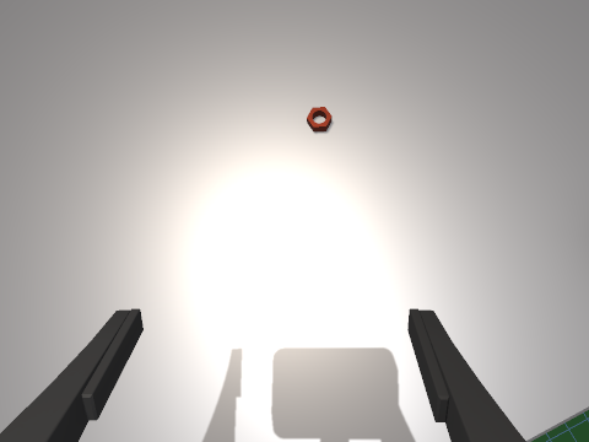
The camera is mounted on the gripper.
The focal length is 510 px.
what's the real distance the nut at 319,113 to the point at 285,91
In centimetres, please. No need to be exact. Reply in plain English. Straight-line distance, the nut at 319,113 to the point at 285,91: 3 centimeters.
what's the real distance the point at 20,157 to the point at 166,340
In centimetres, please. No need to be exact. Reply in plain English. Straight-line distance, the point at 20,157 to the point at 166,340: 18 centimeters.
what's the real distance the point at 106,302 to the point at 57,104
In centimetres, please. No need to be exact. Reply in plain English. Straight-line distance, the point at 106,302 to the point at 57,104: 17 centimeters.
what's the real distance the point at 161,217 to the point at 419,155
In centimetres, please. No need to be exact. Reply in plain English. Straight-line distance, the point at 161,217 to the point at 419,155: 19 centimeters.
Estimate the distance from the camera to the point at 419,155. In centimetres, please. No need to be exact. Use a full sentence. As far as I can tell, the point at 419,155 is 37 centimeters from the camera.
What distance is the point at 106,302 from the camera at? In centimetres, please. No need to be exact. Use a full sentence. From the viewpoint of this photo, the point at 106,302 is 35 centimeters away.
